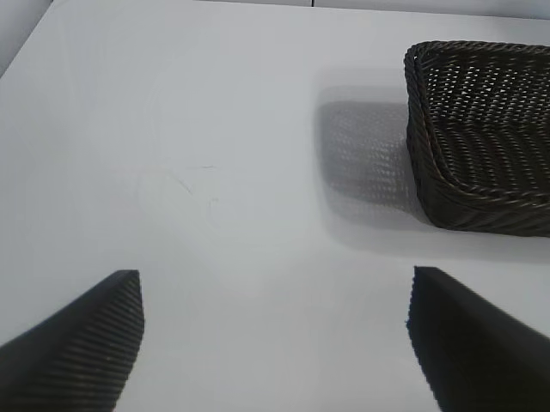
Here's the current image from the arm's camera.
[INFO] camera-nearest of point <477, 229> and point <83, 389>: Point <83, 389>
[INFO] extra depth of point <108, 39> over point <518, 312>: 21.1 centimeters
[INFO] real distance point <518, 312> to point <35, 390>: 40.1 centimeters
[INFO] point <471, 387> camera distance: 9.9 centimeters
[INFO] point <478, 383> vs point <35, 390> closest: Point <35, 390>
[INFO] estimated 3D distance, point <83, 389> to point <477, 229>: 40.4 centimeters
